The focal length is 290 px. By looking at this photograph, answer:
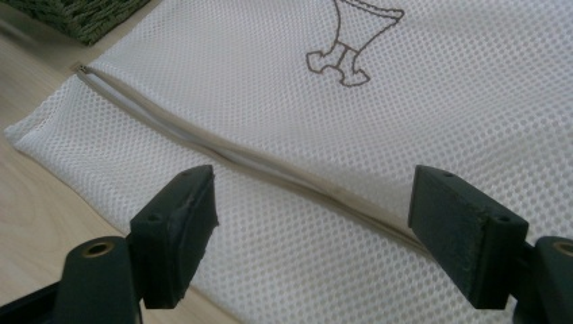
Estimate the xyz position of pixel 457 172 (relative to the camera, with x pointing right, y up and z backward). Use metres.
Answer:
(0.092, -0.006, -0.156)

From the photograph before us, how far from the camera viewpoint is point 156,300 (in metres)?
0.070

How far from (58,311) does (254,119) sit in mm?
159

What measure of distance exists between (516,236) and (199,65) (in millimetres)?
220

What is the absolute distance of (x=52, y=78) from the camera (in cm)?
24.8

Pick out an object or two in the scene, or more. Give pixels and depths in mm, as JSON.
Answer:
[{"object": "zipper", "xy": [270, 165], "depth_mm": 173}]

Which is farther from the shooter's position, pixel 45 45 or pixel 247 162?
pixel 45 45

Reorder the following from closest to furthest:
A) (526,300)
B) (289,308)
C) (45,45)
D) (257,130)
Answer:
(526,300) < (289,308) < (257,130) < (45,45)

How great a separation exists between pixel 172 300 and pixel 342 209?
4.10 inches

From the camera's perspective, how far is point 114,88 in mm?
219

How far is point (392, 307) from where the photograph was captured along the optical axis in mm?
134

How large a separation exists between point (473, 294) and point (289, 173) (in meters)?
0.110

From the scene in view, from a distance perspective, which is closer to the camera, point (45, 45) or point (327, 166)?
point (327, 166)

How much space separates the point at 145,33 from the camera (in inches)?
10.07

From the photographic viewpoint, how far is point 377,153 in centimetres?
16.9

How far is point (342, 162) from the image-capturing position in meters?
0.167

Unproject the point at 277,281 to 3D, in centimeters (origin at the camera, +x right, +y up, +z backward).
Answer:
(-0.4, -5.9, -14.5)

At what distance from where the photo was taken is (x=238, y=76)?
0.716ft
